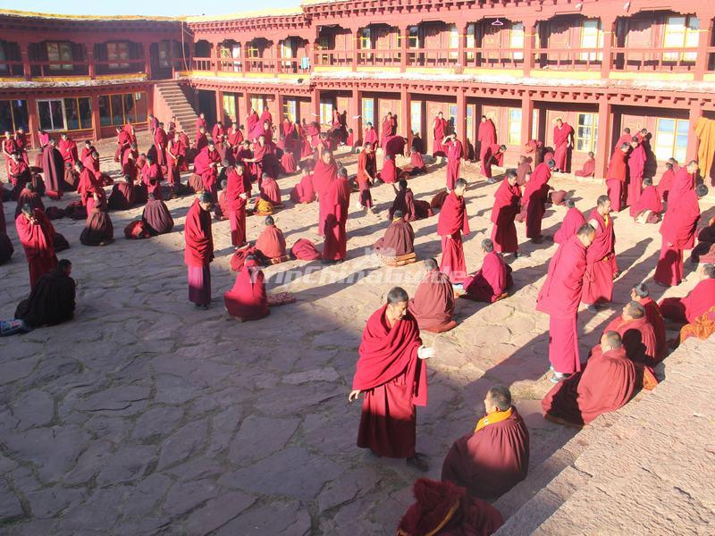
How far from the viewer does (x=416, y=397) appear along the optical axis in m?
6.02

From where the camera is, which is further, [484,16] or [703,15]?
[484,16]

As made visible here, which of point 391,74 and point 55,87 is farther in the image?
point 55,87

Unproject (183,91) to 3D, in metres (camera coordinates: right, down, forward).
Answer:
(-8.28, -8.41, 32.69)

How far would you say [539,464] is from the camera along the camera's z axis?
5531 millimetres

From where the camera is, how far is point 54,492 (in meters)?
5.96

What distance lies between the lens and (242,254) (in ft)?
40.4

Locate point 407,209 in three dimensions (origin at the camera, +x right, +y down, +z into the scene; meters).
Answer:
(1.07, -1.23, 14.48)

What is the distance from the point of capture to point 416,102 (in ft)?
79.0

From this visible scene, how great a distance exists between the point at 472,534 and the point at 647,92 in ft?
47.2

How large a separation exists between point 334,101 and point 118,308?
1844 centimetres

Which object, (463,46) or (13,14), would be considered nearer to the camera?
(463,46)

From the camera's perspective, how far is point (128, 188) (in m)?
17.2

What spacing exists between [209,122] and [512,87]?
18.7 m

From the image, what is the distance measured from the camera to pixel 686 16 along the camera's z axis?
54.2 ft

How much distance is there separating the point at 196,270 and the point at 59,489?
4.52 meters

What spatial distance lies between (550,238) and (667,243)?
117 inches

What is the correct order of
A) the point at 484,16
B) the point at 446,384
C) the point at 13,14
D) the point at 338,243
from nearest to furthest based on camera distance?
1. the point at 446,384
2. the point at 338,243
3. the point at 484,16
4. the point at 13,14

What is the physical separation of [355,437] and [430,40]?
19234mm

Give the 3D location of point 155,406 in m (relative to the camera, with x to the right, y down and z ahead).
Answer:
(-2.18, 1.49, 7.42)

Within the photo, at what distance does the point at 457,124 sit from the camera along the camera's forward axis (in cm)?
2142

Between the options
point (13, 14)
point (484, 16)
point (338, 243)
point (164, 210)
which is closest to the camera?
point (338, 243)

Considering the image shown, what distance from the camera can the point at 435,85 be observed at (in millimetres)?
21453
